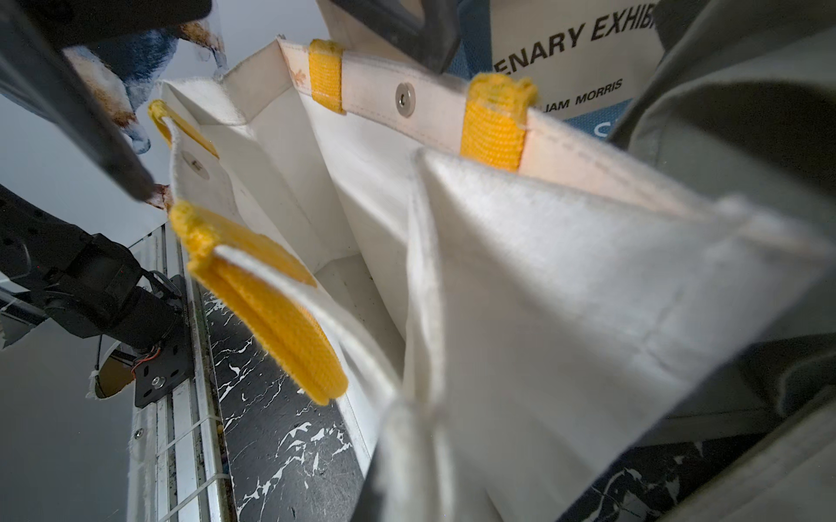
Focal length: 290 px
How far do the arm's fingertips sit from the metal snap at pixel column 405, row 93 (cm)?
about 13.4 cm
